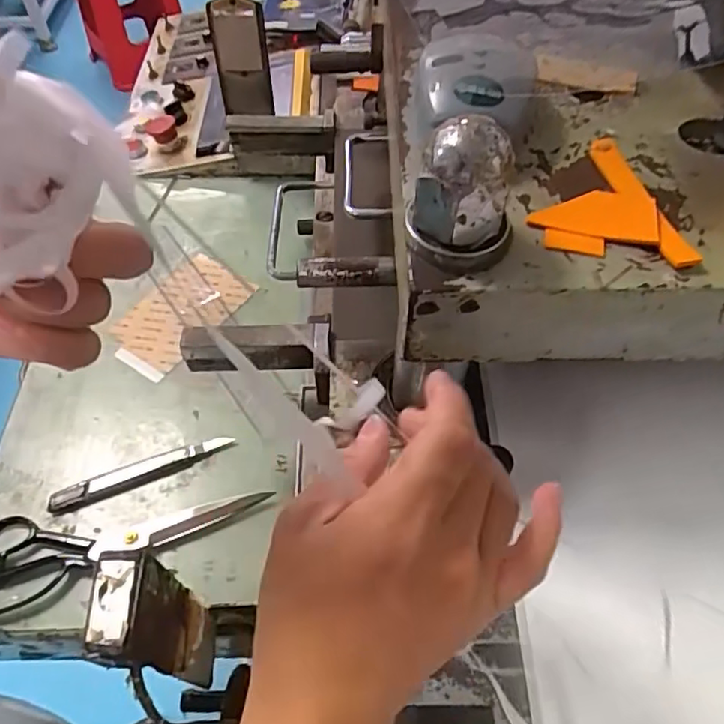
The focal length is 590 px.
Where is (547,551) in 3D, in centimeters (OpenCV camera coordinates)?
(7.7, 7.9, 24.6)

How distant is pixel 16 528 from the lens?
1.693 feet

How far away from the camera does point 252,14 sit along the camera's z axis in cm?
63.1

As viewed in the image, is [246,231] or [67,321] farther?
[246,231]

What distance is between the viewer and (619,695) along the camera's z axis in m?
0.32

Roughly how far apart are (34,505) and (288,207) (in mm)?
413

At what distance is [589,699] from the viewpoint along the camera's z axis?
12.58 inches

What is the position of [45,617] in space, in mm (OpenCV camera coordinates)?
(-253, 205, 476)

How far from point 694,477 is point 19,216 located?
1.340ft

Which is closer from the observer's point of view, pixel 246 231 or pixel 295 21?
pixel 246 231

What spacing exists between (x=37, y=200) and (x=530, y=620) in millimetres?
317

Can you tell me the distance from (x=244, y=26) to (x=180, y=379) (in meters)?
0.38

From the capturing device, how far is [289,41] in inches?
36.85

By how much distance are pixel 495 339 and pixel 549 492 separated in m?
0.09

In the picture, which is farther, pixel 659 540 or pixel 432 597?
pixel 659 540

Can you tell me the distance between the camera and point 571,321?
30.5 centimetres

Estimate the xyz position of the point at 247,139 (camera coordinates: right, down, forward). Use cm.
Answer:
(-11.8, -22.9, 61.4)

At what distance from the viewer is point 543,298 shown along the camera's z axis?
11.38 inches

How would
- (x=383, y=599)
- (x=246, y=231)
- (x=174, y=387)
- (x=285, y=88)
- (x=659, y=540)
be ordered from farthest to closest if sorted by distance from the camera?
(x=285, y=88)
(x=246, y=231)
(x=174, y=387)
(x=659, y=540)
(x=383, y=599)

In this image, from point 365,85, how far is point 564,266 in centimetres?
44.2

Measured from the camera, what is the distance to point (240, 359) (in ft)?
1.48

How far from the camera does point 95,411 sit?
59.0cm

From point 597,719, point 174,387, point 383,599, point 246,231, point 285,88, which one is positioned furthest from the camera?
point 285,88
